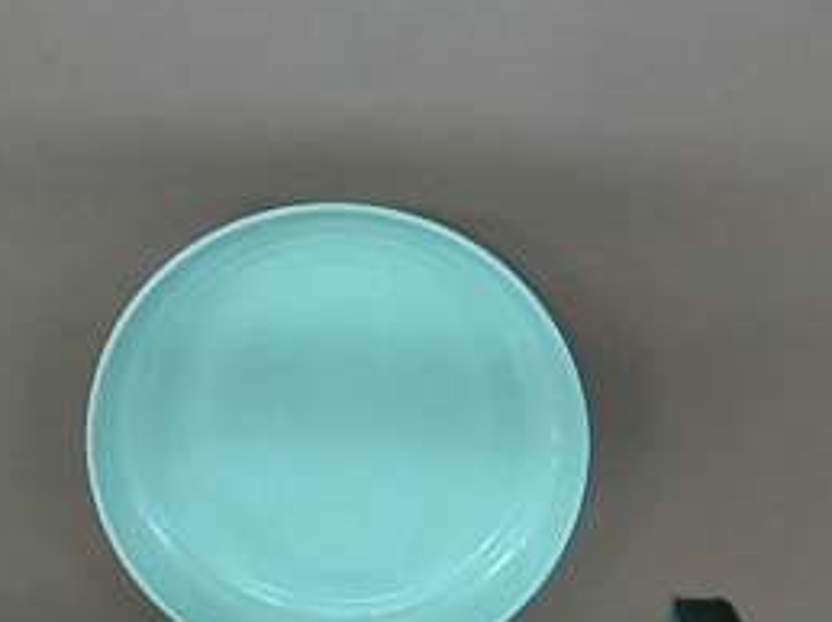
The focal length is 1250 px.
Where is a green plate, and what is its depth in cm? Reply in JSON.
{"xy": [340, 401], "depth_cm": 51.0}
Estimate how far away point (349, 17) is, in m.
0.490
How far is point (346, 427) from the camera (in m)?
0.512
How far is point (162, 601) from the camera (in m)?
0.501
